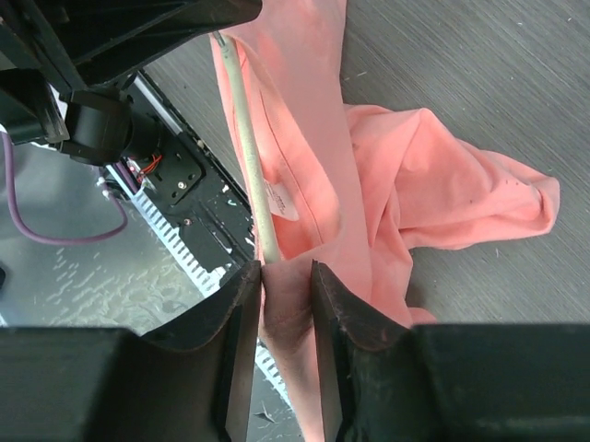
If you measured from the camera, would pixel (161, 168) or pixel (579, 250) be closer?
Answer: pixel (579, 250)
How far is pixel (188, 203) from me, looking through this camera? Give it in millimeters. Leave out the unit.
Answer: 490
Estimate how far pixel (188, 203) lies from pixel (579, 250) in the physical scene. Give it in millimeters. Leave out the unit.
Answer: 452
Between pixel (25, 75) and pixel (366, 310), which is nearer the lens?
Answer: pixel (366, 310)
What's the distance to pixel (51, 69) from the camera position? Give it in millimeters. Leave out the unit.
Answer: 112
